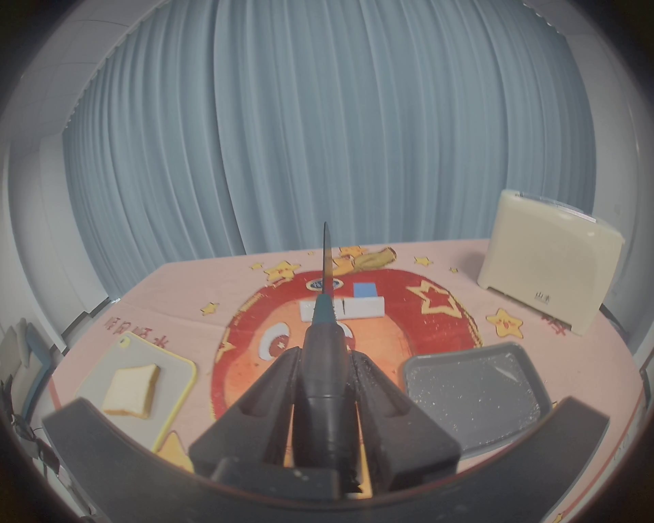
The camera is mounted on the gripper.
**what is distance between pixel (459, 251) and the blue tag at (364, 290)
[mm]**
Approximately 274 millimetres

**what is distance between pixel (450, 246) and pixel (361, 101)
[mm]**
Approximately 753 millimetres

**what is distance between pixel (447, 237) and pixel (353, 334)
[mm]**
Approximately 1009 millimetres

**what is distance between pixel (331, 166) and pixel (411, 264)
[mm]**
Approximately 673 millimetres

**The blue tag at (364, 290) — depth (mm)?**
Approximately 290 millimetres

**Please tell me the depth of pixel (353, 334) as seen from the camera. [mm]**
Approximately 214 millimetres

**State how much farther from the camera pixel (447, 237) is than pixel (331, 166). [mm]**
Approximately 122 millimetres

